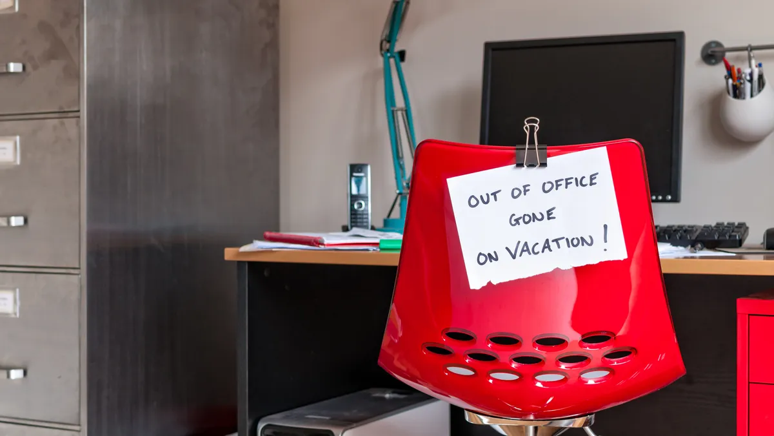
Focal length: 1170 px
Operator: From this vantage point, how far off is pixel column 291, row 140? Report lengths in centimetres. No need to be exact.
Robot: 307
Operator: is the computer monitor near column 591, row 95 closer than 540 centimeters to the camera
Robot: Yes
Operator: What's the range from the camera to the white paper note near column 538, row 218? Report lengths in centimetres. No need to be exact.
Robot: 177
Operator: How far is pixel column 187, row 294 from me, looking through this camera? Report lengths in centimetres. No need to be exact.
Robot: 260
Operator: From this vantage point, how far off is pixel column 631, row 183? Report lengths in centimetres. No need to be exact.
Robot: 176
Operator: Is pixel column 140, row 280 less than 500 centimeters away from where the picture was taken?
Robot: Yes
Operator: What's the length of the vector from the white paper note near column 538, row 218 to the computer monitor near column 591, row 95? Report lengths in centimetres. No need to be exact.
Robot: 82
